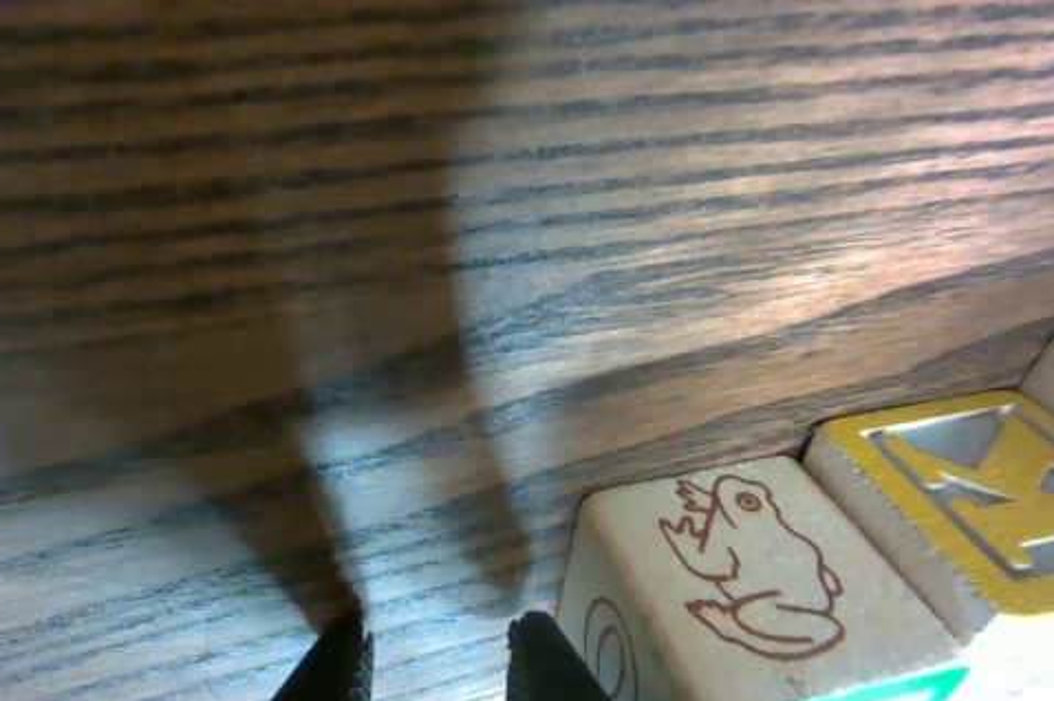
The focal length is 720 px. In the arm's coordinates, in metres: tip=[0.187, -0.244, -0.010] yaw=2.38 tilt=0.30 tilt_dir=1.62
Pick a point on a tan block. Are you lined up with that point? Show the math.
Tan block: pixel (975, 486)
Where the gripper would land: (412, 626)
Gap right in the image ≈ 0.063 m
Gap up in the image ≈ 0.028 m
Image right, in the arm's axes = (cos(yaw), sin(yaw)) = (cos(2.38), sin(2.38)) = (-0.724, 0.690)
Image up, in the arm's axes = (-sin(yaw), cos(yaw)) = (-0.690, -0.724)
Move = gap right × image right + gap up × image up = 0.063 × (-0.724, 0.690) + 0.028 × (-0.690, -0.724) = (-0.065, 0.023) m
Target = tip + move = (0.187, -0.244) + (-0.065, 0.023) = (0.122, -0.221) m
Length of the move = √((-0.065)² + 0.023²) = 0.069 m
Lined up (within 0.02 m)? 0.069 ≥ 0.02, so no
